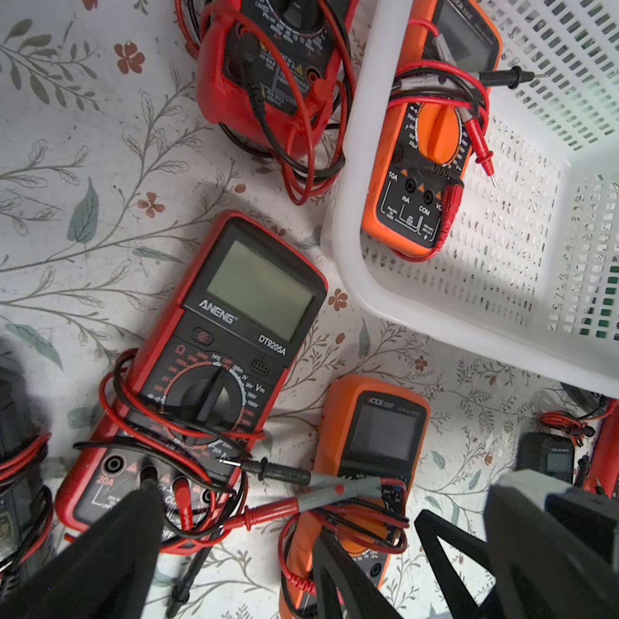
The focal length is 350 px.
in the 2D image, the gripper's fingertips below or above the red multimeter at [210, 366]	Below
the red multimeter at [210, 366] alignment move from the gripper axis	Left: 2.5 inches / down: 1.3 inches
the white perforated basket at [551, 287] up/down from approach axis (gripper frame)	Down: 2.4 inches
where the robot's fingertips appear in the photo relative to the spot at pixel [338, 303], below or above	Below
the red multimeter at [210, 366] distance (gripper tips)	5.1 inches
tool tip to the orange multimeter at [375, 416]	6.5 inches
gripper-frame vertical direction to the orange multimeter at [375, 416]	Down
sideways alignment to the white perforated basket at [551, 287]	Right: 9.9 inches
